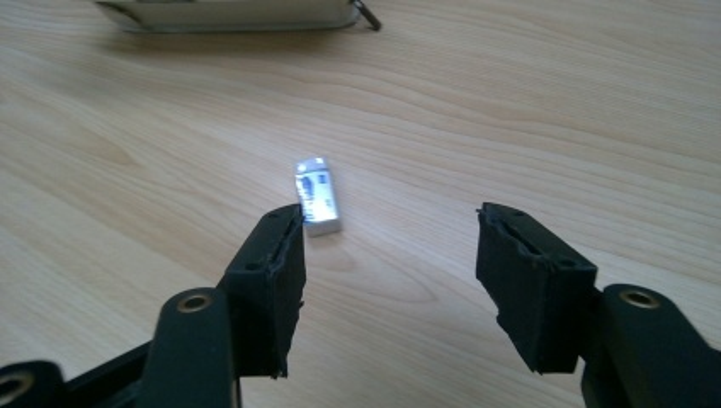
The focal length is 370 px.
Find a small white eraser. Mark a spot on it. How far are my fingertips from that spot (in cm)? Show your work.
Where the fingertips would meet: at (389, 225), depth ≈ 11.2 cm
Small white eraser: at (317, 203), depth ≈ 18.2 cm
Forward = object depth - fingertip depth = 18.2 - 11.2 = 7.0 cm
Right of the fingertips ≈ -3.0 cm
Down from the fingertips ≈ -0.7 cm
Straight-line distance = sqrt(forward^2 + right^2 + down^2) = sqrt(7.0^2 + (-3.0)^2 + (-0.7)^2) = 7.6 cm
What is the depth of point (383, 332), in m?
0.156
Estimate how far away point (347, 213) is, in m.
0.192
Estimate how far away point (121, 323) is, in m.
0.167
